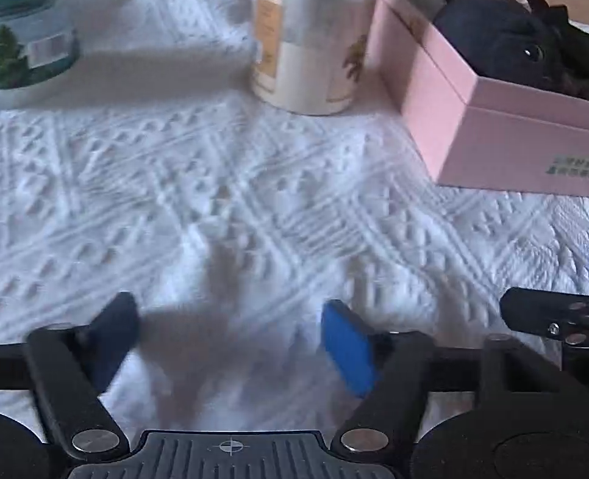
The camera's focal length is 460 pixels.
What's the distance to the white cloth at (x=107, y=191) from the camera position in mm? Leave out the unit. 196
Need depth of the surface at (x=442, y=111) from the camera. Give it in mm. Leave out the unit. 231
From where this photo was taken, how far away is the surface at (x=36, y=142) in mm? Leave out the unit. 213
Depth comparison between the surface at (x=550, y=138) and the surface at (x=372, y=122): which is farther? surface at (x=372, y=122)
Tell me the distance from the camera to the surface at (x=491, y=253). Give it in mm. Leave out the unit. 206
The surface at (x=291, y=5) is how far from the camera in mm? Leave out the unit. 224
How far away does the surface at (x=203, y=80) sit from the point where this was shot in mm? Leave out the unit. 280
